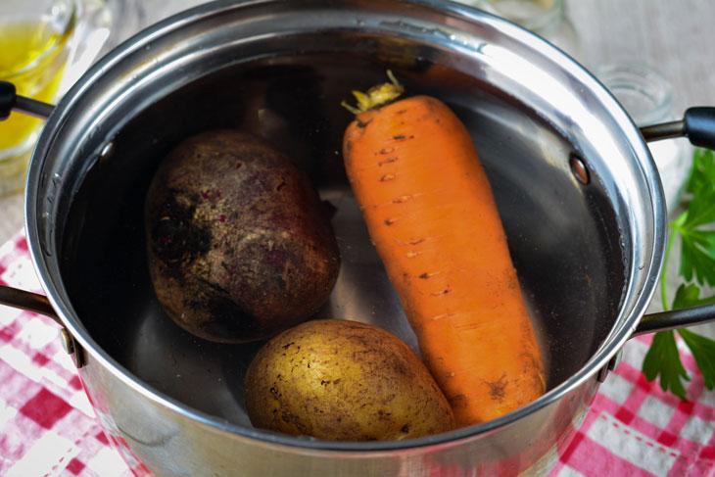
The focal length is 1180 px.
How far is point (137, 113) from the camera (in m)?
0.474
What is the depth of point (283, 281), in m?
0.456
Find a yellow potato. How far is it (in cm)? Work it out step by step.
Pixel: (343, 386)
Endpoints: (247, 372), (445, 398)
Size in the image = √((445 − 247)² + (398 − 372)²) = 200 px
True size ≈ 6.9 cm
Distance = focal length × true size / size in the image = 1180 × 6.9 / 200 = 40.7 cm
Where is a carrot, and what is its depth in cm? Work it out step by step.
Pixel: (443, 249)
Endpoints: (381, 87), (504, 413)
Size in the image = √((504 − 381)² + (413 − 87)²) = 348 px
True size ≈ 14.4 cm
Distance = focal length × true size / size in the image = 1180 × 14.4 / 348 = 48.8 cm
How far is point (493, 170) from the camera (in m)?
0.496
